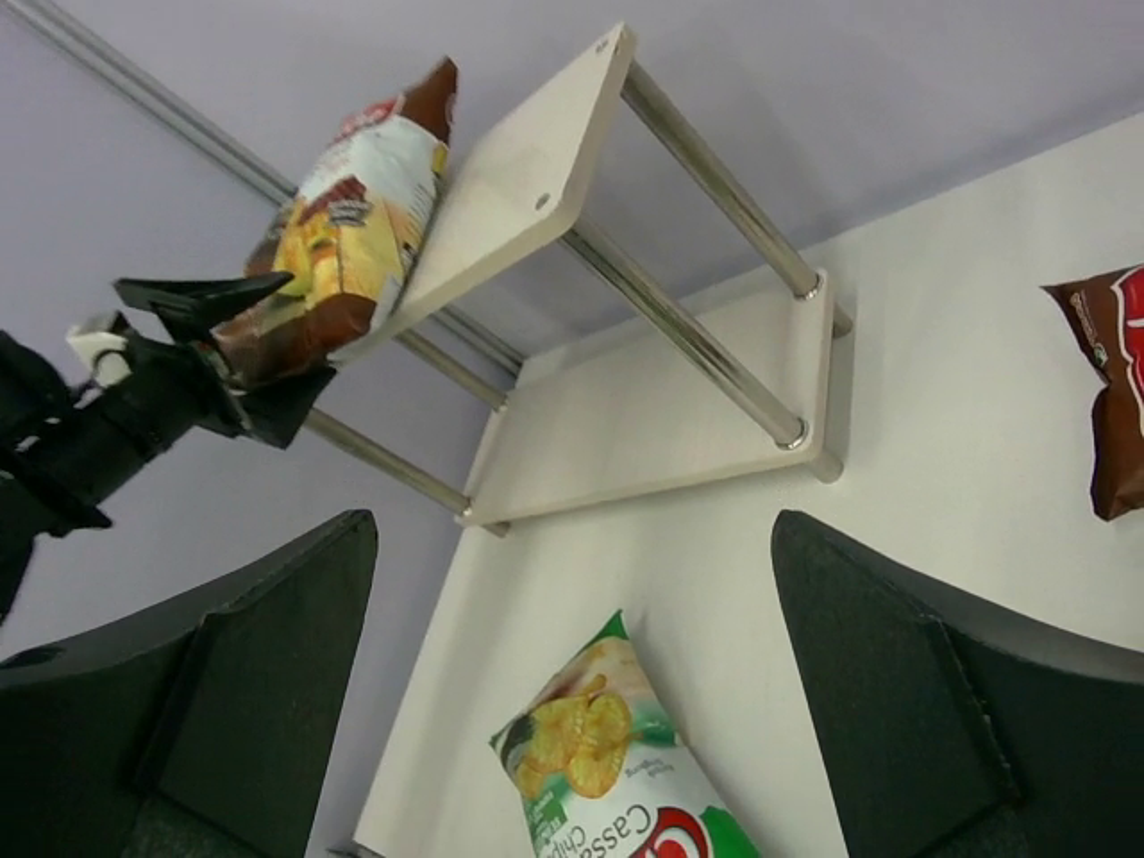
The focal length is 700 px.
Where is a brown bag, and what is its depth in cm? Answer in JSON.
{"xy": [347, 236], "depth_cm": 51.3}
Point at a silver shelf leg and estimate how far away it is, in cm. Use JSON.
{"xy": [585, 240], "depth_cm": 42.8}
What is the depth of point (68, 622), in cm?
71.3
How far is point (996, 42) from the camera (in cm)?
56.4
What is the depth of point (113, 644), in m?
0.080
